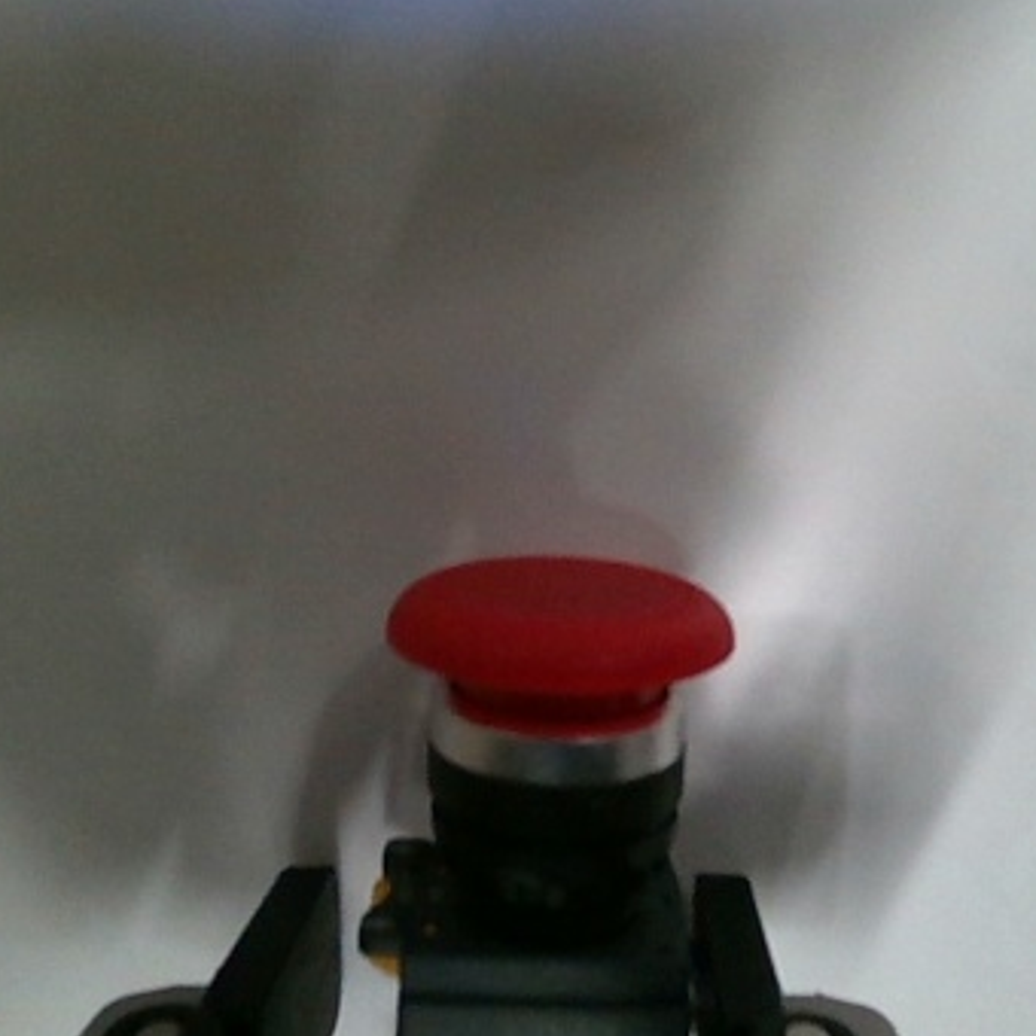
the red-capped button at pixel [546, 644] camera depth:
12.9 centimetres.
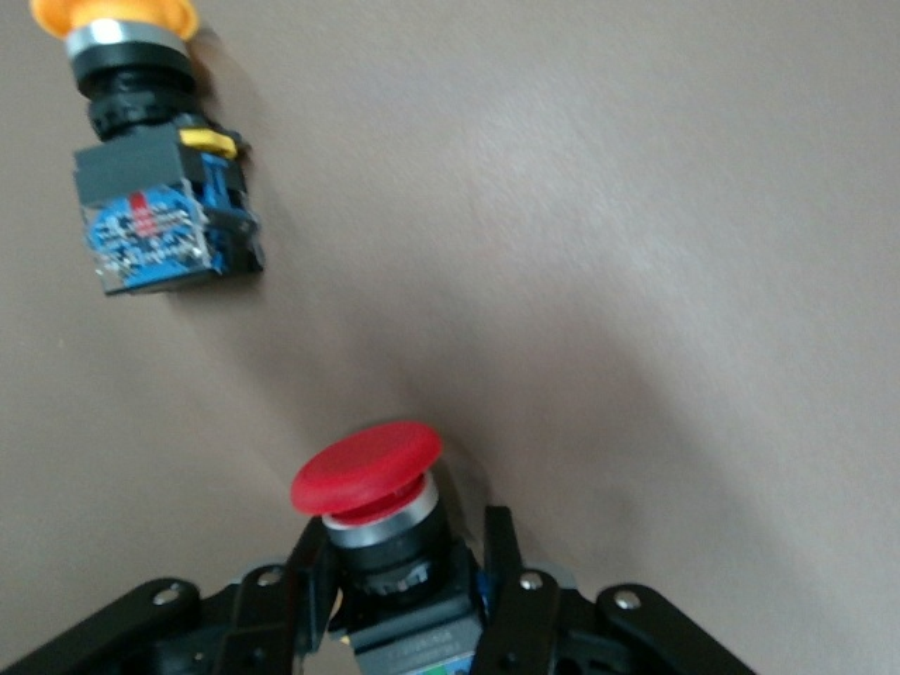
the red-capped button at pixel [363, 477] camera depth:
12.8 centimetres.
